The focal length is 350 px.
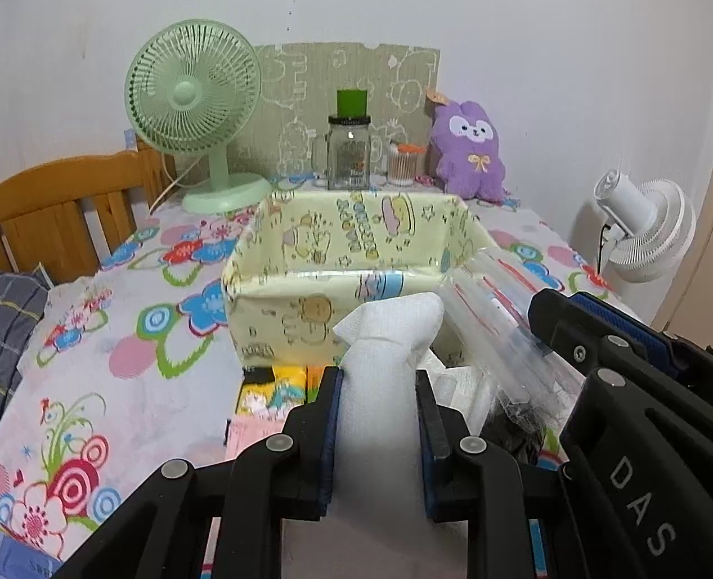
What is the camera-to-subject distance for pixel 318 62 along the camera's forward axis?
1.866 ft

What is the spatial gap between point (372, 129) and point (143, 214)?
55.9cm

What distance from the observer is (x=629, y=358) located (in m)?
0.07

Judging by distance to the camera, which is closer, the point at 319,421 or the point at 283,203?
the point at 319,421

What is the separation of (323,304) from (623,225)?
2.587 ft

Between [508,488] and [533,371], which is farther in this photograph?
[533,371]

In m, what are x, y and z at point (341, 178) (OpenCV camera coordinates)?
(-0.026, -0.188, 0.568)

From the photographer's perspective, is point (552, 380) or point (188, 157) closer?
point (552, 380)

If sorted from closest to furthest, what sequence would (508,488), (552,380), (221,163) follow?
(508,488)
(552,380)
(221,163)

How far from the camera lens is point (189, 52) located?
0.35 metres

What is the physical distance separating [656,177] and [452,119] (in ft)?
2.47

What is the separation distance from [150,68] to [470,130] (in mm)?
558

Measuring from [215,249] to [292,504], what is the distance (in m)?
0.43

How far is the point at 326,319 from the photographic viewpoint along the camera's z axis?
0.724ft

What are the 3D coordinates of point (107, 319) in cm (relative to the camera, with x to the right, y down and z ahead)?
(-28.1, 3.3, 31.6)

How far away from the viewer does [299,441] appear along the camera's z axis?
0.08 m

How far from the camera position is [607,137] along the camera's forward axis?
2.182 feet

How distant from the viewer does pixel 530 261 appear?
1.382ft

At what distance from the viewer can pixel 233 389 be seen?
10.10 inches

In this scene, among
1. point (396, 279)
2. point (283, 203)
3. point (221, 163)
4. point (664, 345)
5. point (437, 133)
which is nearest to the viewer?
point (664, 345)

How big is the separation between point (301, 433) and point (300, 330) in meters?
0.15

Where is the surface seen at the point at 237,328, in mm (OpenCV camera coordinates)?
(-81, 27, 224)

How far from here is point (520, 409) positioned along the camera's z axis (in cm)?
12.6
